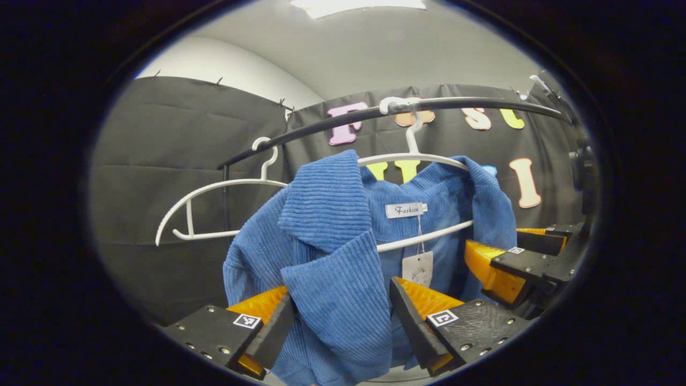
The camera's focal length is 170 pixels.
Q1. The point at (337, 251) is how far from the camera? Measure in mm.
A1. About 111 mm from the camera.

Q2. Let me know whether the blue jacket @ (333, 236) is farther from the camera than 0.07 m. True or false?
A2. true

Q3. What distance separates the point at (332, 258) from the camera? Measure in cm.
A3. 11.0 cm from the camera.

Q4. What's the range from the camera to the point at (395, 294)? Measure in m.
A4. That's 0.121 m.

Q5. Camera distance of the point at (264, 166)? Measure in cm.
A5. 31.3 cm, roughly.

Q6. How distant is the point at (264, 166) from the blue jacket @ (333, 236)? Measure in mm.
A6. They're about 265 mm apart.

